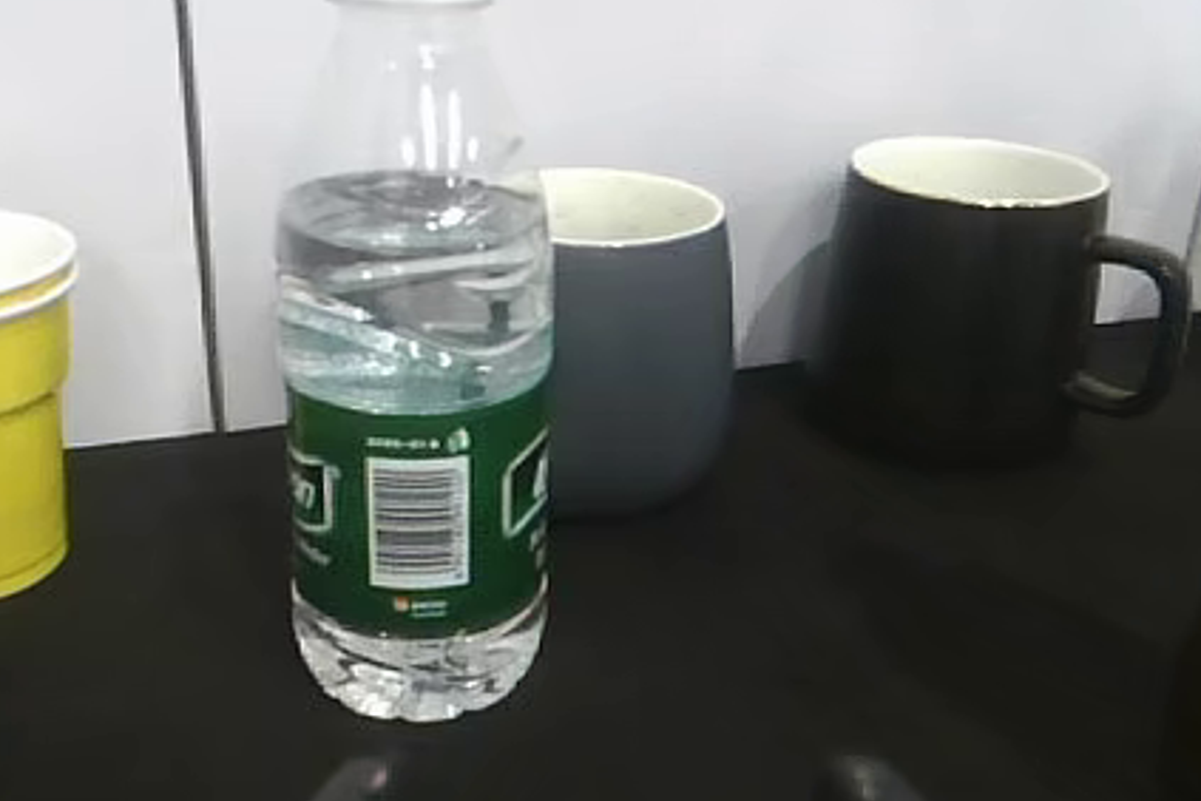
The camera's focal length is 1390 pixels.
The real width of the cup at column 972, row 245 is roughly 0.104 m.
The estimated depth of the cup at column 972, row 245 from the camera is 0.409 m.
